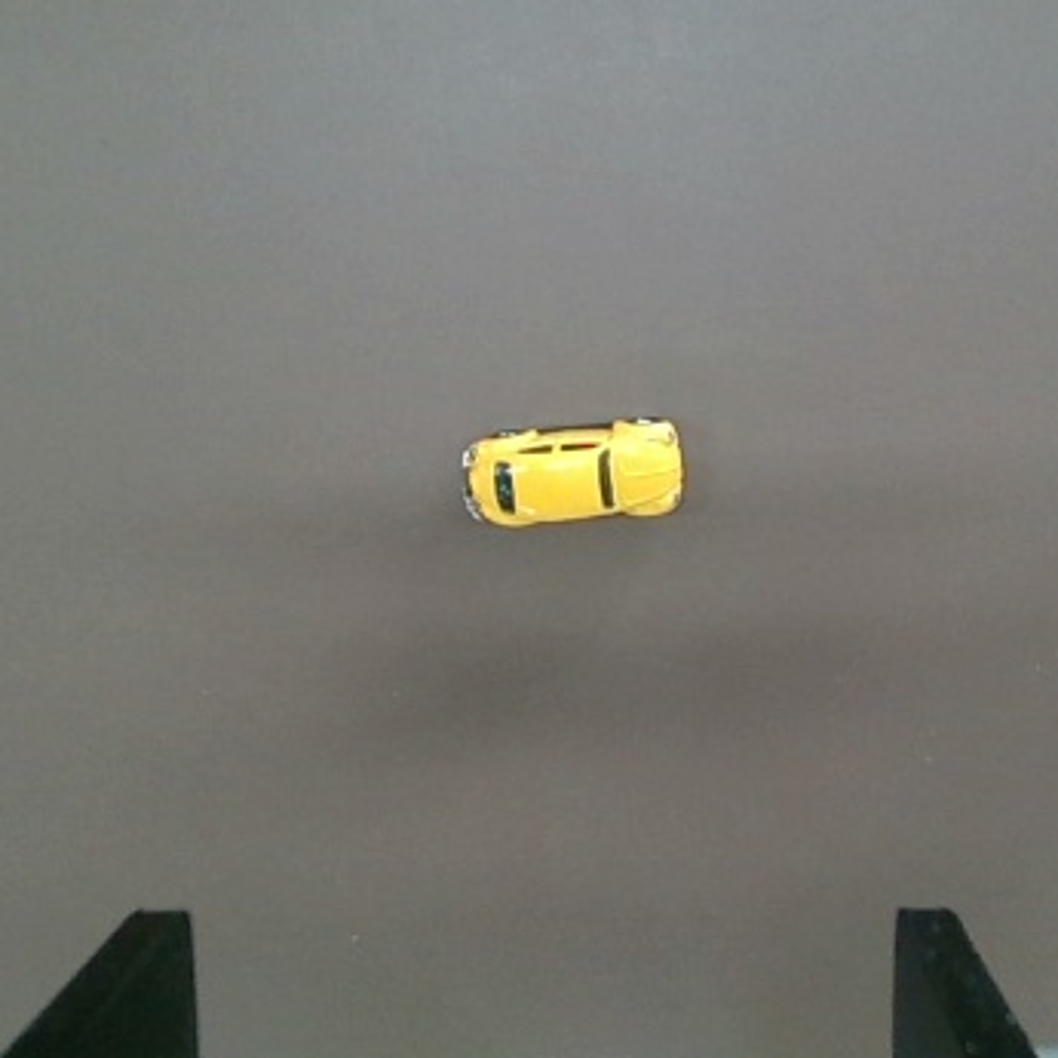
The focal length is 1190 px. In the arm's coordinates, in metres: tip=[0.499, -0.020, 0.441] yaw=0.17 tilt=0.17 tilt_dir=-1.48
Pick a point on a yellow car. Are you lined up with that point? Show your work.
Yellow car: pixel (568, 473)
Going straight down, the gripper lands at: (613, 374)
Error right in the picture: about -0.022 m
Error up in the picture: about -0.043 m
Picture right, in the arm's axes = (cos(yaw), sin(yaw)) = (cos(0.17), sin(0.17)) = (0.986, 0.169)
Picture up, in the arm's axes = (-sin(yaw), cos(yaw)) = (-0.169, 0.986)
Move = error right * picture right + error up * picture up = -0.022 * (0.986, 0.169) + (-0.043) * (-0.169, 0.986) = (-0.014, -0.046) m
Target = tip + move = (0.499, -0.020) + (-0.014, -0.046) = (0.485, -0.066) m
Length of the move = sqrt((-0.014)^2 + (-0.046)^2) = 0.048 m
Lined up (within 0.02 m)? 0.048 >= 0.02, so no
